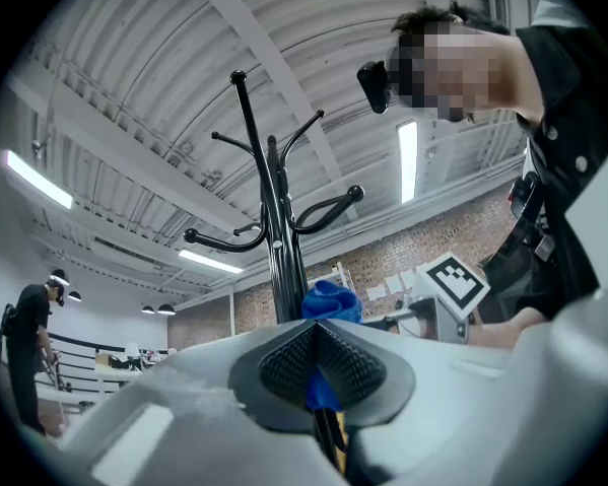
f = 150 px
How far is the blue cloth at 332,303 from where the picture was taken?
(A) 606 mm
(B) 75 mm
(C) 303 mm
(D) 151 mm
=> (D) 151 mm
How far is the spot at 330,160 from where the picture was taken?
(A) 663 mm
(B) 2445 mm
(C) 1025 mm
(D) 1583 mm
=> (D) 1583 mm
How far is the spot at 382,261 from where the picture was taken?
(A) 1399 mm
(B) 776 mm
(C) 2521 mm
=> (C) 2521 mm
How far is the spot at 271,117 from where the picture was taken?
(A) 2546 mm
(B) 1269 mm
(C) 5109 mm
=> (B) 1269 mm
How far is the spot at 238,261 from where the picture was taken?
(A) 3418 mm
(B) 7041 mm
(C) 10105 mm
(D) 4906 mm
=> (A) 3418 mm
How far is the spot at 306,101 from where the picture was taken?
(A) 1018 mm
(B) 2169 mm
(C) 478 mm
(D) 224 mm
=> (A) 1018 mm
